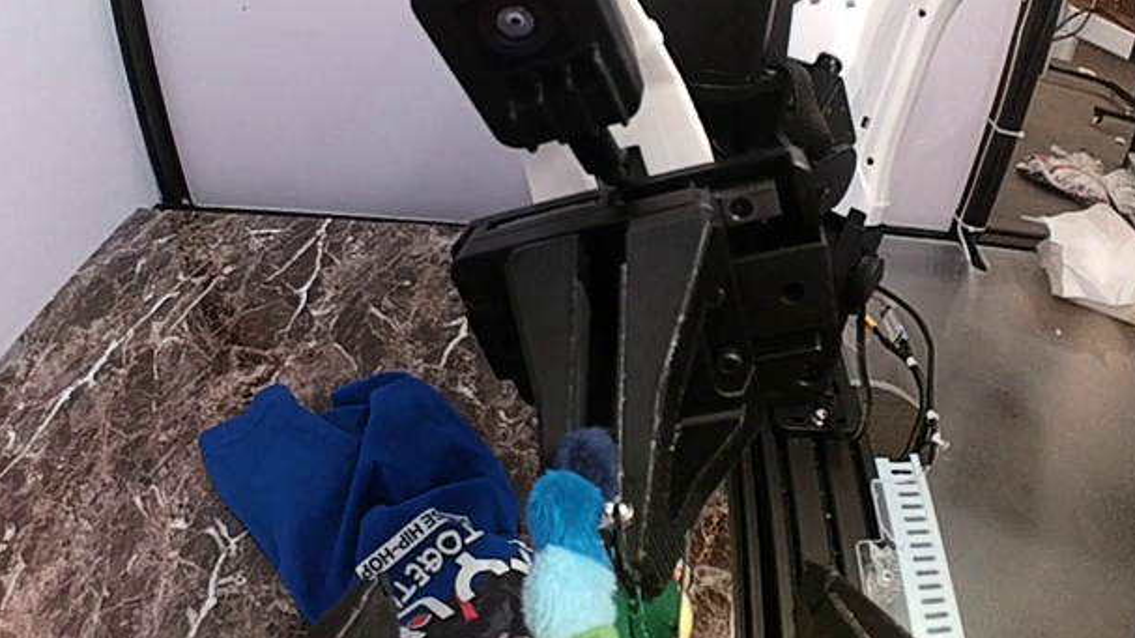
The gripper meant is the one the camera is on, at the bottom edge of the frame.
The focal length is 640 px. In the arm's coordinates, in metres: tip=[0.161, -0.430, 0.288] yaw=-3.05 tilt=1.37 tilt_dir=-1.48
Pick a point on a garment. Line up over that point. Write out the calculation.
Garment: at (382, 485)
Going straight down, the gripper lands at: (586, 616)
Gap right in the image ≈ -0.116 m
Gap up in the image ≈ 0.176 m
Image right, in the arm's axes = (cos(yaw), sin(yaw)) = (cos(-3.05), sin(-3.05)) = (-0.996, -0.091)
Image up, in the arm's axes = (-sin(yaw), cos(yaw)) = (0.091, -0.996)
Move = gap right × image right + gap up × image up = -0.116 × (-0.996, -0.091) + 0.176 × (0.091, -0.996) = (0.132, -0.165) m
Goal = tip + move = (0.161, -0.430) + (0.132, -0.165) = (0.293, -0.595) m
Distance to move = √(0.132² + (-0.165)²) = 0.211 m
Lined up before moving (within 0.02 m)? 0.211 ≥ 0.02, so no
